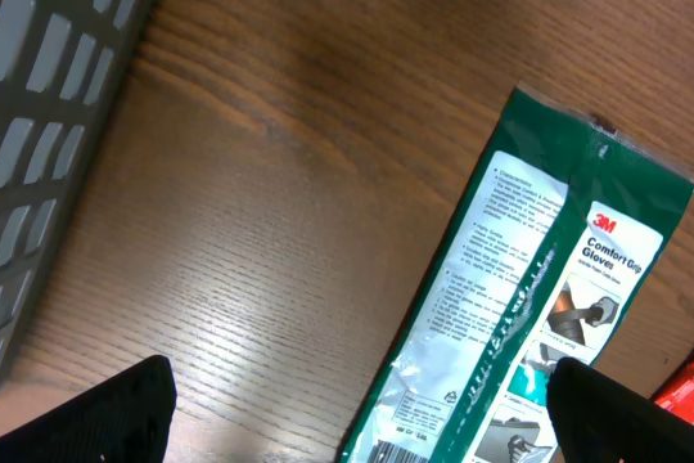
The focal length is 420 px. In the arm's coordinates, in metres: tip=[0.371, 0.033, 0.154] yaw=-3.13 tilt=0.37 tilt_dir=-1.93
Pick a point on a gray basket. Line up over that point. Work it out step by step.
Gray basket: pixel (36, 52)
Going straight down, the gripper lands at: (319, 259)
Gap right in the picture: about -0.097 m
Gap up in the picture: about 0.087 m
Picture right, in the arm's axes = (cos(yaw), sin(yaw)) = (cos(-3.13), sin(-3.13)) = (-1.000, -0.012)
Picture up, in the arm's axes = (-sin(yaw), cos(yaw)) = (0.012, -1.000)
Move = gap right * picture right + gap up * picture up = -0.097 * (-1.000, -0.012) + 0.087 * (0.012, -1.000) = (0.098, -0.086) m
Goal = tip + move = (0.371, 0.033) + (0.098, -0.086) = (0.469, -0.053) m
Distance to move = sqrt(0.098^2 + (-0.086)^2) = 0.130 m
Lined up before the move (within 0.02 m)? 0.130 >= 0.02, so no
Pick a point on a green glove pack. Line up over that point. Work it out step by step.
Green glove pack: pixel (569, 211)
Going straight down, the gripper lands at: (319, 259)
Gap right in the picture: about 0.151 m
Gap up in the picture: about 0.029 m
Picture right, in the arm's axes = (cos(yaw), sin(yaw)) = (cos(-3.13), sin(-3.13)) = (-1.000, -0.012)
Picture up, in the arm's axes = (-sin(yaw), cos(yaw)) = (0.012, -1.000)
Move = gap right * picture right + gap up * picture up = 0.151 * (-1.000, -0.012) + 0.029 * (0.012, -1.000) = (-0.151, -0.031) m
Goal = tip + move = (0.371, 0.033) + (-0.151, -0.031) = (0.220, 0.002) m
Distance to move = sqrt((-0.151)^2 + (-0.031)^2) = 0.154 m
Lined up before the move (within 0.02 m)? 0.154 >= 0.02, so no
